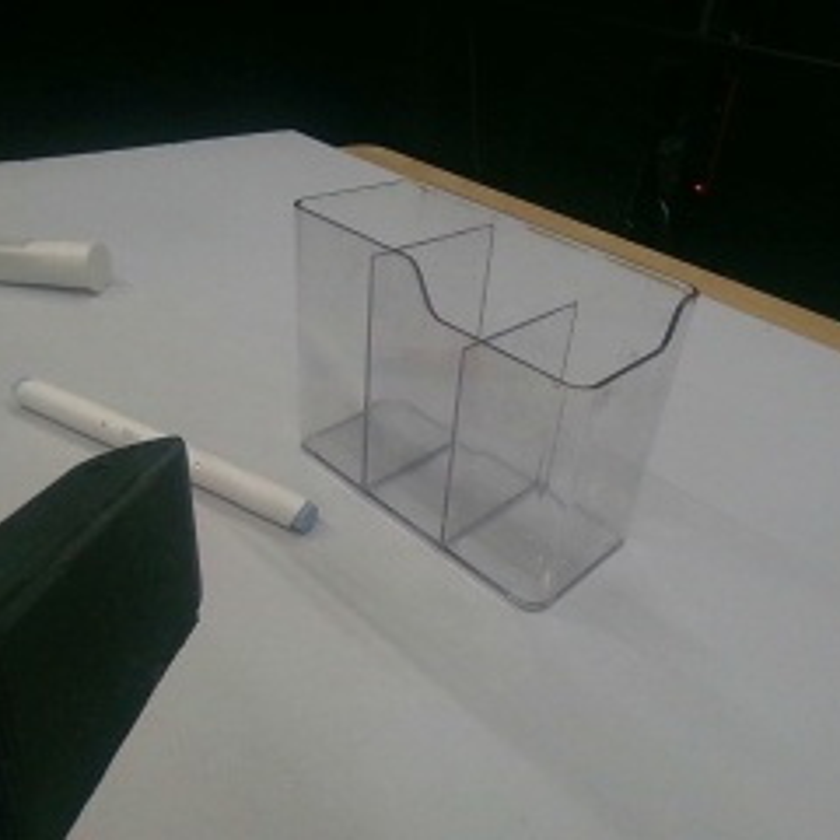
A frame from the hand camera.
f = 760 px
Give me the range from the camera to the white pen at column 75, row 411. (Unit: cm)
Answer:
Roughly 29.6 centimeters.
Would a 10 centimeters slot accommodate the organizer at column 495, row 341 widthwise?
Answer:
no
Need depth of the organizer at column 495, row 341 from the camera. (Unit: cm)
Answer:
It's roughly 23.3 centimeters from the lens.
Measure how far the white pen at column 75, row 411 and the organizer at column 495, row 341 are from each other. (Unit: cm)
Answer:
They're about 17.3 centimeters apart.
